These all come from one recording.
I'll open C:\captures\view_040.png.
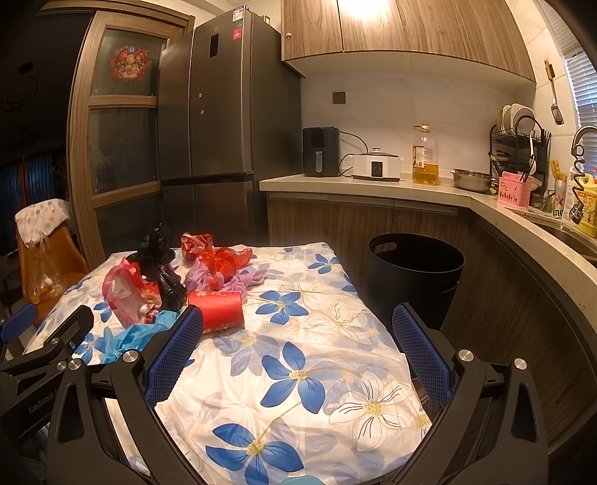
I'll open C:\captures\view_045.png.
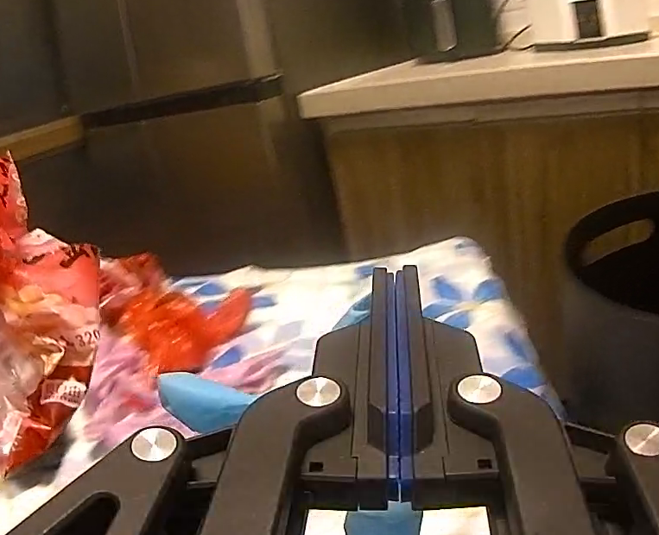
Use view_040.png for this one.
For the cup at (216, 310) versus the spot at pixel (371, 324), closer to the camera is the cup at (216, 310).
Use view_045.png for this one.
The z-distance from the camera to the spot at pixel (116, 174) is 130.7 cm.
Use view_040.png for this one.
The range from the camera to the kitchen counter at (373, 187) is 90.4 cm.
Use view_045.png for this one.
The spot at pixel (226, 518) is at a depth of 6.1 cm.
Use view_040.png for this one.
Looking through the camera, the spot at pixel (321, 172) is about 124.5 cm away.
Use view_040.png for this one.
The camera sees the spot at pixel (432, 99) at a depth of 106.2 cm.
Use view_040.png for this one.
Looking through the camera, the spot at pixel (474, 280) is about 66.2 cm away.
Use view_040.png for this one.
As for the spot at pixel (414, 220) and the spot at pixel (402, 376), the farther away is the spot at pixel (414, 220).
